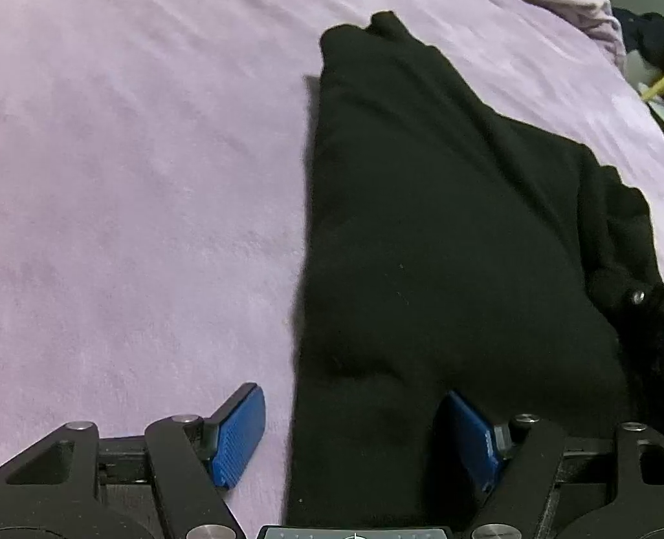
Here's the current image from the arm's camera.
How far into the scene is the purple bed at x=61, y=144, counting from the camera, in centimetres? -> 20.5 centimetres from the camera.
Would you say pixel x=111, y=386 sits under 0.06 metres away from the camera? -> no
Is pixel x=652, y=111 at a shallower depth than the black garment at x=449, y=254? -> no
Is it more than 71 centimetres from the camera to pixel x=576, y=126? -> no
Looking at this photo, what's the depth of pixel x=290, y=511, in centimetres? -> Close to 13.2 centimetres.
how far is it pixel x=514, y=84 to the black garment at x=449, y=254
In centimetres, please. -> Close to 31.7 centimetres.
